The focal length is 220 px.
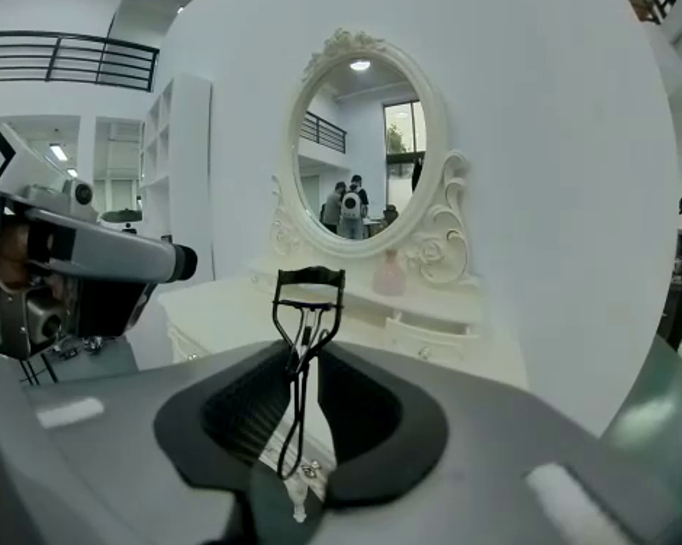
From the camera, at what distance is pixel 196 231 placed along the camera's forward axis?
1087mm

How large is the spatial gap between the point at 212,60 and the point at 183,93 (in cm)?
37.8

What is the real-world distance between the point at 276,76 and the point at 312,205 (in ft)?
1.912

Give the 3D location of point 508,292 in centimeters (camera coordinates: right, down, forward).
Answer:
(39.1, 5.7, 46.7)

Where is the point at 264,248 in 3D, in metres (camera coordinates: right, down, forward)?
(-0.332, -0.100, 0.916)

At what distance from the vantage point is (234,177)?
36.94 inches

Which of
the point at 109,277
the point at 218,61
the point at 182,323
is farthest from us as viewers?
the point at 218,61

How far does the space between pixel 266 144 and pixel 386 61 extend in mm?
563

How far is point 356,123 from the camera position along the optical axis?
0.563 metres

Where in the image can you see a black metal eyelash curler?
[309,323]

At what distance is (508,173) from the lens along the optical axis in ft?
1.320

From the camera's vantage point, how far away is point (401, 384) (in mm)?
69

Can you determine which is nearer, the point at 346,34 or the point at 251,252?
the point at 346,34

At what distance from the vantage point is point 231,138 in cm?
88.7

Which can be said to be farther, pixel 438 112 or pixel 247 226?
pixel 247 226

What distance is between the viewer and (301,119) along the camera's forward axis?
0.626 m

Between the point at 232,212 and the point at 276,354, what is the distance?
110.6 cm

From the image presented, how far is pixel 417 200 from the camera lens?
50.4cm
